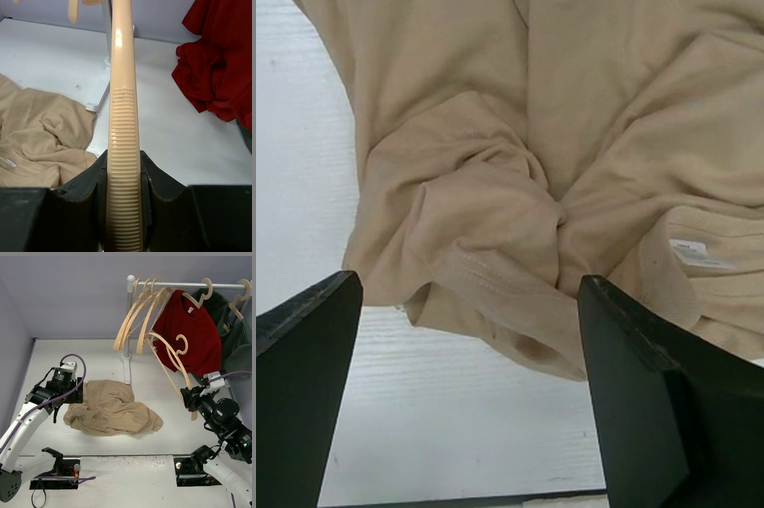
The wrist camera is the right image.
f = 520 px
the neck label at (690, 250) left or right of hand - Right.
tool tip to the neck label at (690, 250) along axis - 9.2 cm.
